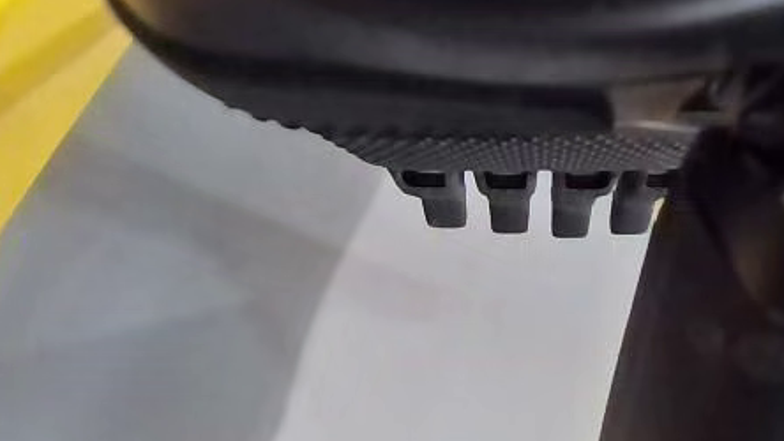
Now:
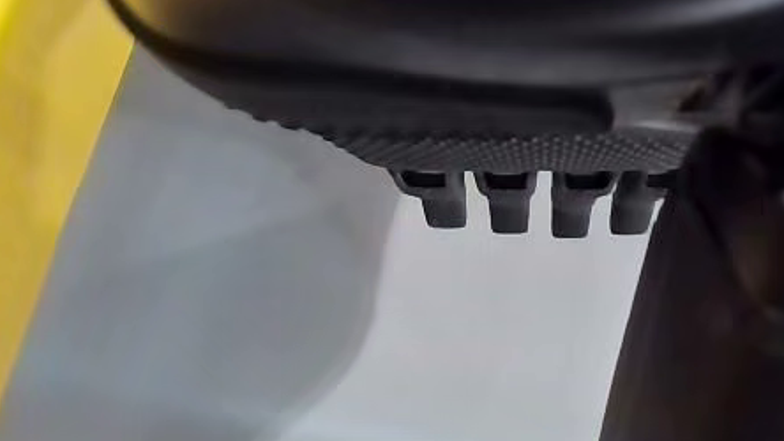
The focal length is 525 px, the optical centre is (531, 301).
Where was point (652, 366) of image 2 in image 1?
on the gripper
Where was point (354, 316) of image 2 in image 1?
[261, 423]
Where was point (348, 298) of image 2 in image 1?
[258, 403]
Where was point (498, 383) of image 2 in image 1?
out of view
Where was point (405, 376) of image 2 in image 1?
out of view
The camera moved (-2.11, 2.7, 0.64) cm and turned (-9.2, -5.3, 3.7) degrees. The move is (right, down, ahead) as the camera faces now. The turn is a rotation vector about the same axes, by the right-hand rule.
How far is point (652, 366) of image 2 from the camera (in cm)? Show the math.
Match in image 1: it moves with the camera, so can't triangulate
Depth ≈ 6.0 cm
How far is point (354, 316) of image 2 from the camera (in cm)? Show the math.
Match in image 1: (261, 423)
Lens distortion: small
With the camera's turn undone = (261, 423) rotated by (9.2, 5.3, -3.7) degrees = (331, 348)
Parallax in y = 348 - 316 = 32 px
Pixels from centre = 348 - 301 = 47 px
Depth = (focal length × move down - pixels from centre × move ahead) / parallax = (525 × 2.7 - 47 × 0.64) / 32 = (1417.5 - 30.08) / 32 = 1387.42 / 32 = 43.4 cm
